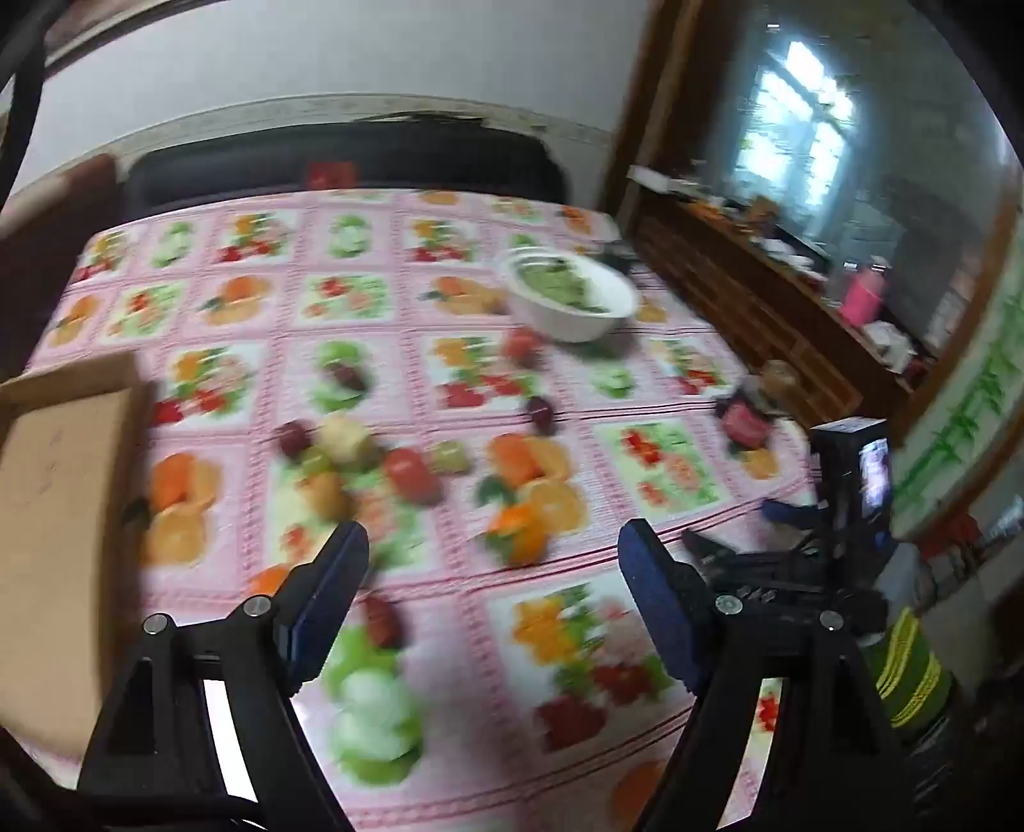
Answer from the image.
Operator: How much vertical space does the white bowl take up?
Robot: 0.051 m
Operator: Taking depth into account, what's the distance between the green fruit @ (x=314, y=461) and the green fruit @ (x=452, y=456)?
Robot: 0.090 m
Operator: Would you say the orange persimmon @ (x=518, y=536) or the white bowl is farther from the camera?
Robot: The white bowl
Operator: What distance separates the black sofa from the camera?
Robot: 1.184 m
